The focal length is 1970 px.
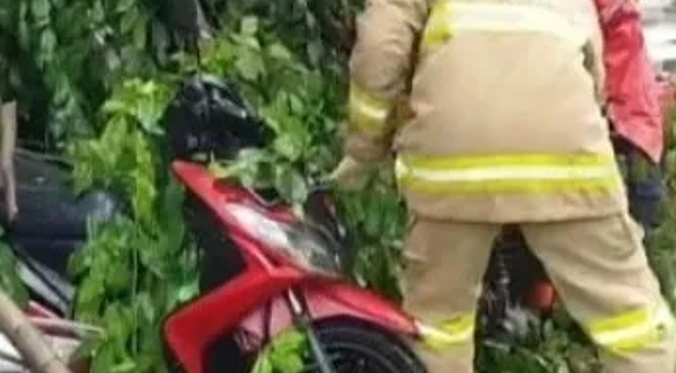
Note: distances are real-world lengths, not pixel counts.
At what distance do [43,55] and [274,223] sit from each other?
0.83 metres

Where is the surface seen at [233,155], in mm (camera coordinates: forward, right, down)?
(3800, -202, -60)

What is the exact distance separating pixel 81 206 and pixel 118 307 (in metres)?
0.29

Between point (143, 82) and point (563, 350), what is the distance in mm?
1123

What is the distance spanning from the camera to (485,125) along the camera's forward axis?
3.66m

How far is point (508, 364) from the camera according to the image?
4.20m

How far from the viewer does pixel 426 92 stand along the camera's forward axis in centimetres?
372

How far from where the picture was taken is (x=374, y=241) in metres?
4.09

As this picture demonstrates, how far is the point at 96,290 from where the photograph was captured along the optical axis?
3.67 m

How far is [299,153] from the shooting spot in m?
3.86

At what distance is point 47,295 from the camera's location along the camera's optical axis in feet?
12.6

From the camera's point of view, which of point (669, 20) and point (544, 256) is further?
point (669, 20)

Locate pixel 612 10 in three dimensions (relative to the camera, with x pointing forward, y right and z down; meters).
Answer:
(4.05, 0.57, -0.36)

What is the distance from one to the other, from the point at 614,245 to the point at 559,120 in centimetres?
28

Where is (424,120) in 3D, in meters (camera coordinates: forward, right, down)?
(3.71, 0.16, -0.13)

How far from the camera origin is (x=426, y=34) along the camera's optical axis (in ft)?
12.4

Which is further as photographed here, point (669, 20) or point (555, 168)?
point (669, 20)

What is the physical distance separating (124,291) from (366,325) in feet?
1.51

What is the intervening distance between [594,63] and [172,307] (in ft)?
3.13

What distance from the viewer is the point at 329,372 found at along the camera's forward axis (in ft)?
11.6

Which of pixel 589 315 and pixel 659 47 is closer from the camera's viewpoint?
pixel 589 315
